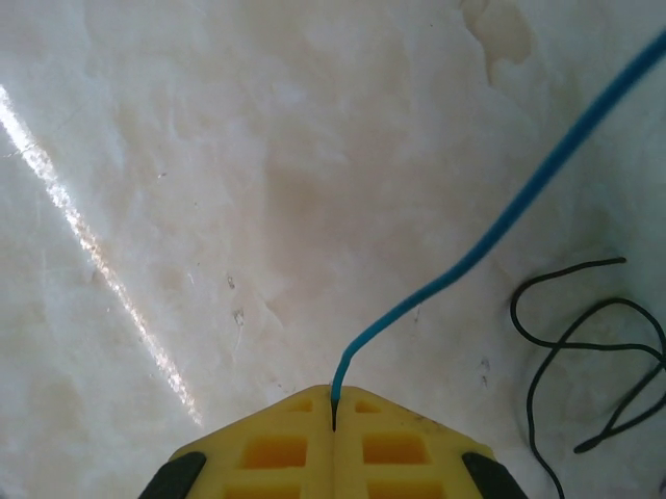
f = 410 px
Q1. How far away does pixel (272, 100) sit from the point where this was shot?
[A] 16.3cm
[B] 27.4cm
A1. A

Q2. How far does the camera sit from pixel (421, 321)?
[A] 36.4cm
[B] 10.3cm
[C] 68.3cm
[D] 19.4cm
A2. D

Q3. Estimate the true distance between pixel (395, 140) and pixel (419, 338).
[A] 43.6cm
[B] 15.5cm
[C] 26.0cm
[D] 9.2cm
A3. D

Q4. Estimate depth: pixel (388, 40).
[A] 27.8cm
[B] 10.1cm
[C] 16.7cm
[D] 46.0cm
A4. C

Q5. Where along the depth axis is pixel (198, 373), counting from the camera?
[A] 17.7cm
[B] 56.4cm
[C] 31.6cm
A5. A

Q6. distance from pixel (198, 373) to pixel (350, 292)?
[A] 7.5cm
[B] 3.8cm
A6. A

